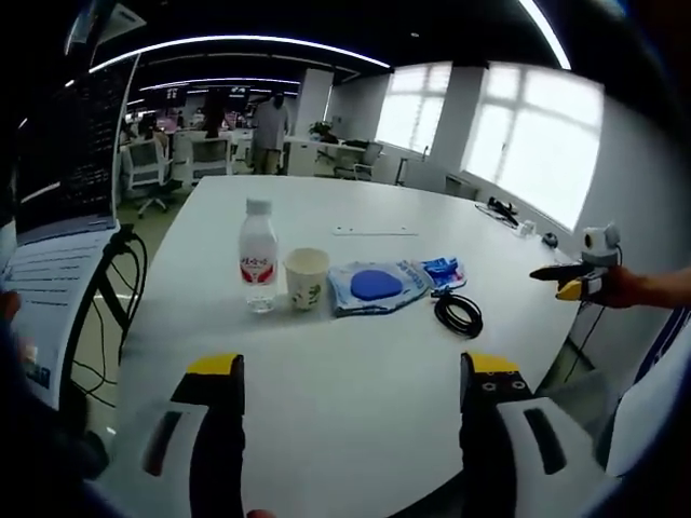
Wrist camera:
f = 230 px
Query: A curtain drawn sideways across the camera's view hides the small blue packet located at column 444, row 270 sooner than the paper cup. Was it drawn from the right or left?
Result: right
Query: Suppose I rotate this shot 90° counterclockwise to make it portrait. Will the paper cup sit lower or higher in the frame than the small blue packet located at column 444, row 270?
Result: lower
